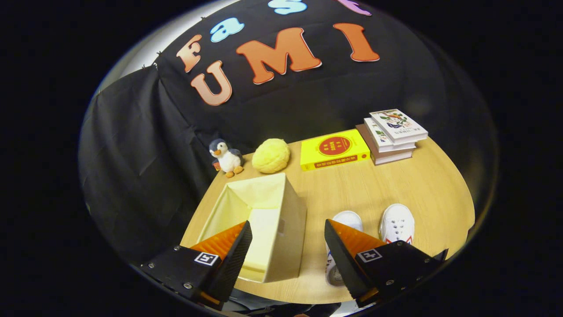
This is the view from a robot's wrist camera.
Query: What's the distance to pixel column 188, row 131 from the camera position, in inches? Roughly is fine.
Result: 37 inches
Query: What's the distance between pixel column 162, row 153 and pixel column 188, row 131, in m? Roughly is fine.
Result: 0.30 meters
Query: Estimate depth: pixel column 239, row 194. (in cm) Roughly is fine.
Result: 41 centimeters
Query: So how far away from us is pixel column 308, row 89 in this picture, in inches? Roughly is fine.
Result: 25 inches
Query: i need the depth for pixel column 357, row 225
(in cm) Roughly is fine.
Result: 26 centimeters
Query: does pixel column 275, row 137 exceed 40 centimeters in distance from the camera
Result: yep
